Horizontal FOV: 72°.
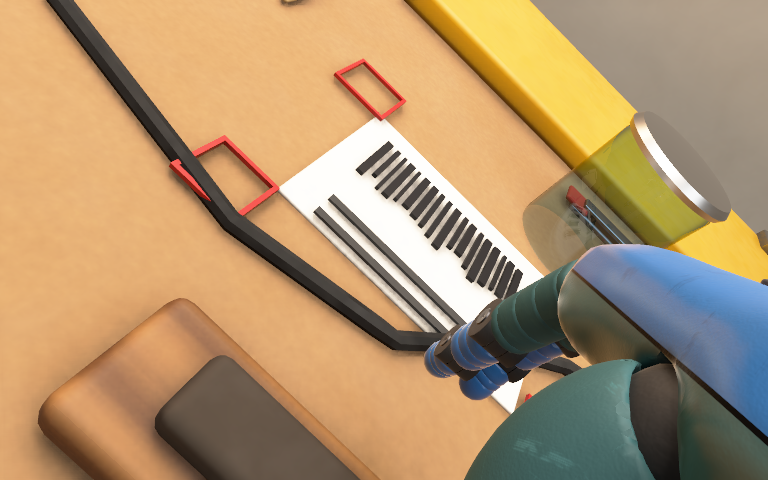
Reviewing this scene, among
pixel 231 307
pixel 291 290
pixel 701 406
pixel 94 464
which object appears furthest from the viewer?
pixel 291 290

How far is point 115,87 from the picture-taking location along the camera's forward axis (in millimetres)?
285

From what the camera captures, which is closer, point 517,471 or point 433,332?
point 517,471

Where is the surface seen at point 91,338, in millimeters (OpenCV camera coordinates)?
(-116, 39, 212)

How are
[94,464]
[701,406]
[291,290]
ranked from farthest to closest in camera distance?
[291,290] → [94,464] → [701,406]

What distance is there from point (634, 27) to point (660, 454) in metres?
1.232

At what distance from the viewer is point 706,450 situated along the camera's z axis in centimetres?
6.3

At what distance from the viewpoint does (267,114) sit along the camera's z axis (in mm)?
353

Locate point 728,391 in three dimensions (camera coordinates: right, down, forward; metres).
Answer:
(0.041, 0.018, 0.064)

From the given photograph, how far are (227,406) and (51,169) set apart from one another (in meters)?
0.142

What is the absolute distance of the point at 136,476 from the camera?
0.176m

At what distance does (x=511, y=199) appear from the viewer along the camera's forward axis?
1.617 ft

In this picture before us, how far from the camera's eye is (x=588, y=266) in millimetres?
121

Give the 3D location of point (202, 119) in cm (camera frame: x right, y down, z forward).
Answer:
(-10.7, -7.1, 31.5)

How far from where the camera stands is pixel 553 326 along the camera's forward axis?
0.466 ft

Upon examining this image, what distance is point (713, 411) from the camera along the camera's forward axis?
64 mm

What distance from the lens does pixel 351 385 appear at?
0.273 m

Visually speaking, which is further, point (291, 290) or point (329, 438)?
point (291, 290)

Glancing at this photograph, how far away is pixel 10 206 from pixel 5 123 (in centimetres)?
4.6

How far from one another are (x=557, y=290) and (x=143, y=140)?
0.233m

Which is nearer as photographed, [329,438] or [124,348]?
[124,348]

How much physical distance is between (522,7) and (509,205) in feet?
1.448

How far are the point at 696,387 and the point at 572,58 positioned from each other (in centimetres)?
81.5
